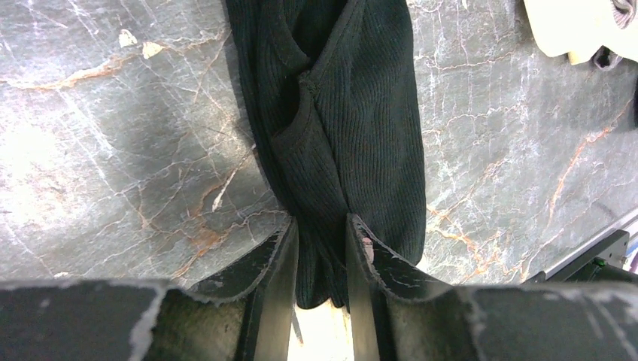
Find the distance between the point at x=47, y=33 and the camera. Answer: Its depth is about 95 millimeters.
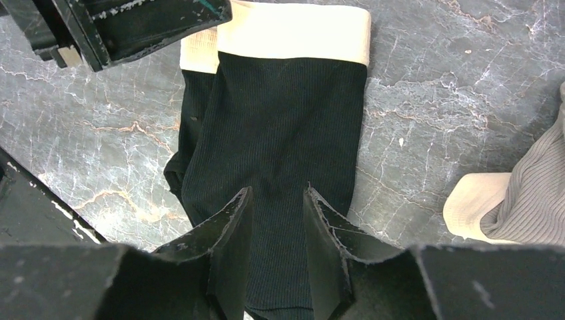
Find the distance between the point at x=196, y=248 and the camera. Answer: Its depth is about 73 millimeters.
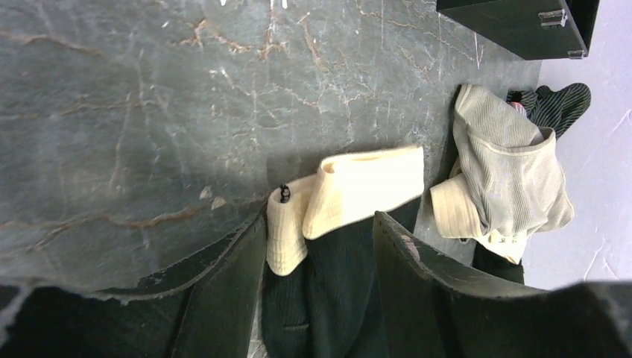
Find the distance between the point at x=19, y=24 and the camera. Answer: Its depth is about 82 millimeters.
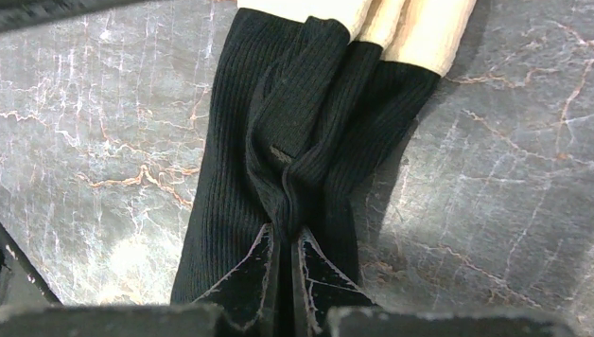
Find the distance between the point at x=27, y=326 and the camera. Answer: Its depth is about 32 millimeters.
